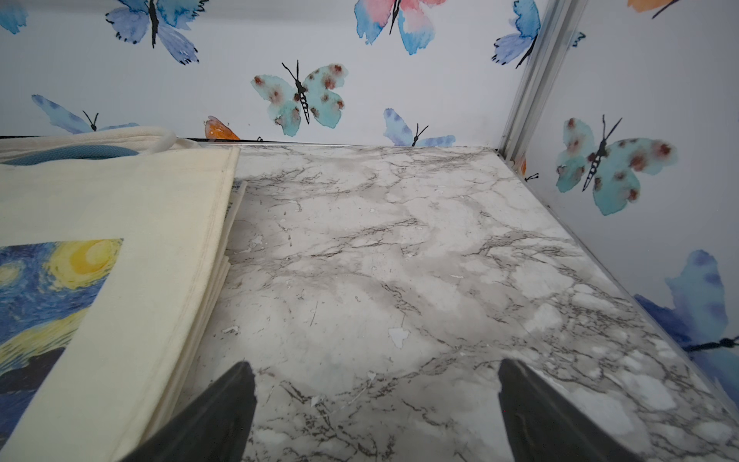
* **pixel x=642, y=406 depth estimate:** 17 centimetres
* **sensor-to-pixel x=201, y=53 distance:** 38 centimetres
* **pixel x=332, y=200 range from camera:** 32 centimetres
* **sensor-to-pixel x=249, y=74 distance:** 40 centimetres
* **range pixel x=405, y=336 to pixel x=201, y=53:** 46 centimetres
